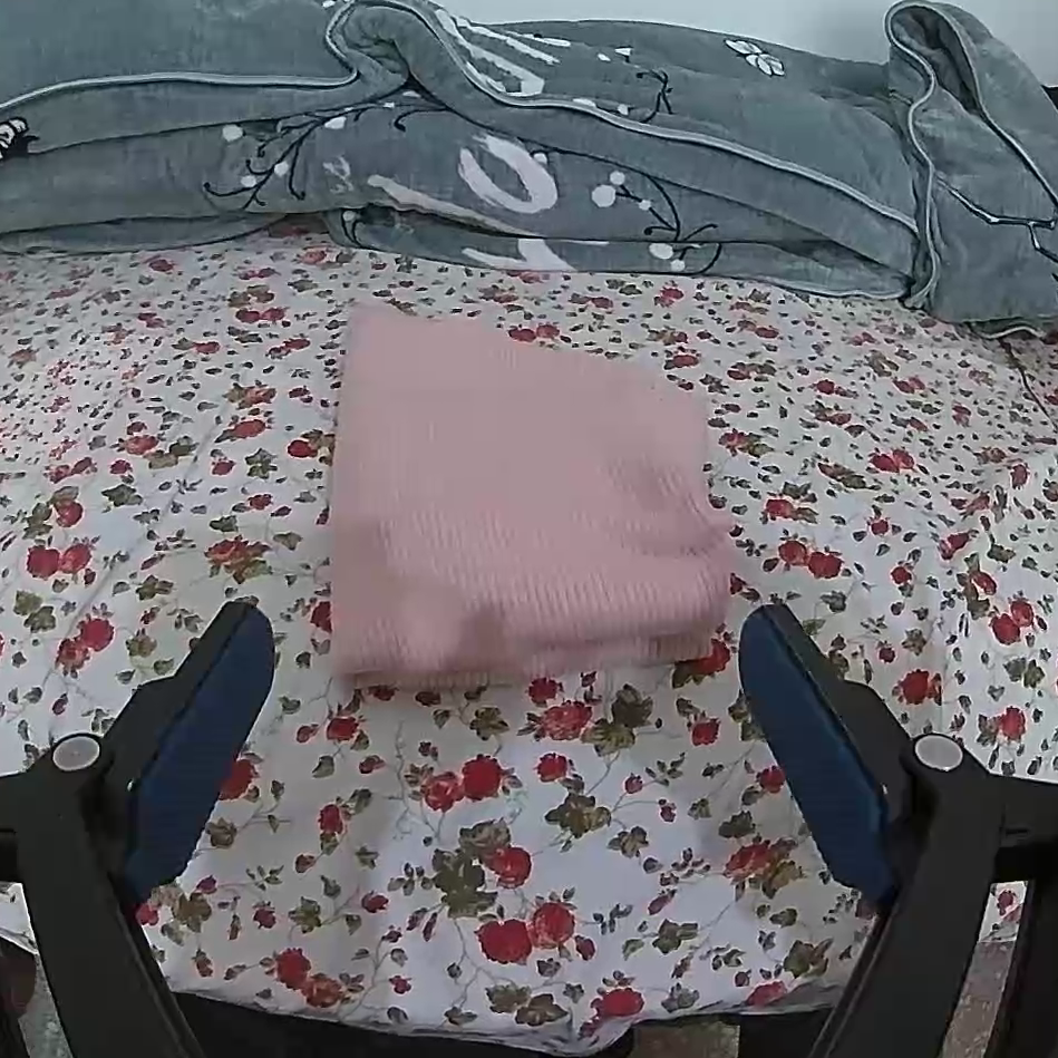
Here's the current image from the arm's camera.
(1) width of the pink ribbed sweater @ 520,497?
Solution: The pink ribbed sweater @ 520,497 has a width of 0.182 m.
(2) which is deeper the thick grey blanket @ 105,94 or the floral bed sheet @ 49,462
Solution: Between the thick grey blanket @ 105,94 and the floral bed sheet @ 49,462, the more distant from the lens is the thick grey blanket.
